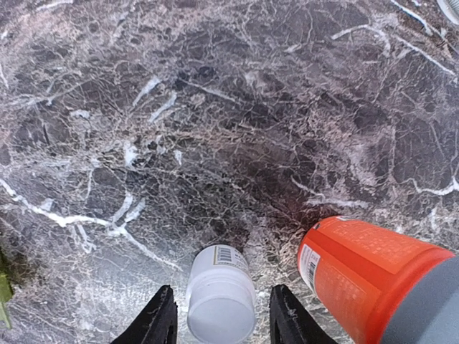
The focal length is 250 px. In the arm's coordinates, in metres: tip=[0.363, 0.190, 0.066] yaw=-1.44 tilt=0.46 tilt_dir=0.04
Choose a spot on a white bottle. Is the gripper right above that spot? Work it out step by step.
White bottle: pixel (220, 290)
Going straight down, the gripper lands at: (223, 297)
Offset right in the picture: about -0.001 m
Offset up in the picture: about 0.005 m
Picture right, in the arm's axes = (cos(yaw), sin(yaw)) = (cos(-1.44), sin(-1.44)) = (0.130, -0.991)
Picture up, in the arm's axes = (-sin(yaw), cos(yaw)) = (0.991, 0.130)
Move = offset right * picture right + offset up * picture up = -0.001 * (0.130, -0.991) + 0.005 * (0.991, 0.130) = (0.005, 0.002) m
Target = tip + move = (0.363, 0.190) + (0.005, 0.002) = (0.368, 0.192) m
Length of the move = sqrt(0.005^2 + 0.002^2) = 0.005 m
Lined up (within 0.02 m)? 0.005 < 0.02, so yes
